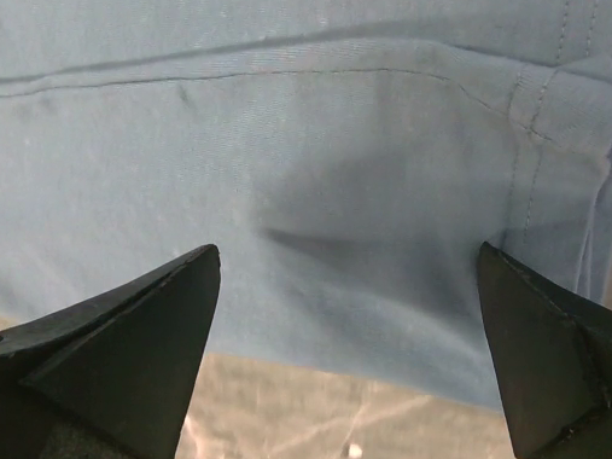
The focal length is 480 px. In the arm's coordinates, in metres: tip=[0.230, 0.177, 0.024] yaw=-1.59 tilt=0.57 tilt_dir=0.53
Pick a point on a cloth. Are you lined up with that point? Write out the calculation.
Cloth: pixel (347, 99)
Spot straight below the gripper: (361, 239)
Gap right in the image: about -0.006 m
Gap up in the image: about 0.047 m
Image right, in the arm's axes = (cos(yaw), sin(yaw)) = (cos(-1.59), sin(-1.59)) = (-0.019, -1.000)
Image up, in the arm's axes = (-sin(yaw), cos(yaw)) = (1.000, -0.019)
Move = gap right * image right + gap up * image up = -0.006 * (-0.019, -1.000) + 0.047 * (1.000, -0.019) = (0.047, 0.005) m
Goal = tip + move = (0.230, 0.177) + (0.047, 0.005) = (0.277, 0.182) m
Distance to move = sqrt(0.047^2 + 0.005^2) = 0.047 m
Lined up (within 0.02 m)? 0.047 >= 0.02, so no
